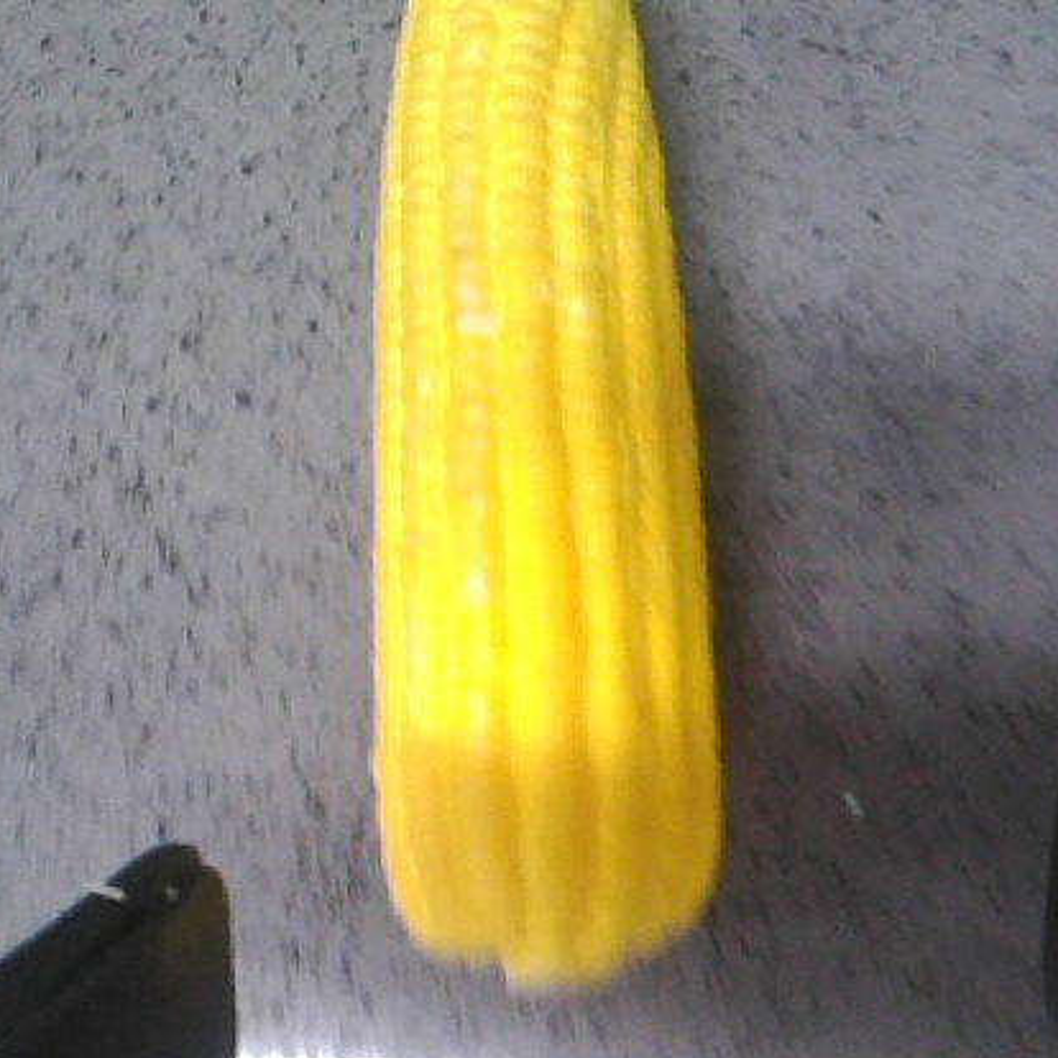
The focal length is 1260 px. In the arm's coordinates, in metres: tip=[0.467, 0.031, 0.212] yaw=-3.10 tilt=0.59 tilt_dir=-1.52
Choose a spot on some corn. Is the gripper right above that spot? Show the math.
Corn: pixel (548, 778)
Going straight down, the gripper lands at: (657, 912)
Error right in the image ≈ -0.013 m
Error up in the image ≈ 0.018 m
Image right, in the arm's axes = (cos(yaw), sin(yaw)) = (cos(-3.10), sin(-3.10)) = (-0.999, -0.042)
Image up, in the arm's axes = (-sin(yaw), cos(yaw)) = (0.042, -0.999)
Move = error right · image right + error up · image up = -0.013 · (-0.999, -0.042) + 0.018 · (0.042, -0.999) = (0.014, -0.017) m
Target = tip + move = (0.467, 0.031) + (0.014, -0.017) = (0.481, 0.014) m
Length of the move = √(0.014² + (-0.017)²) = 0.022 m
Lined up (within 0.02 m)? 0.022 ≥ 0.02, so no
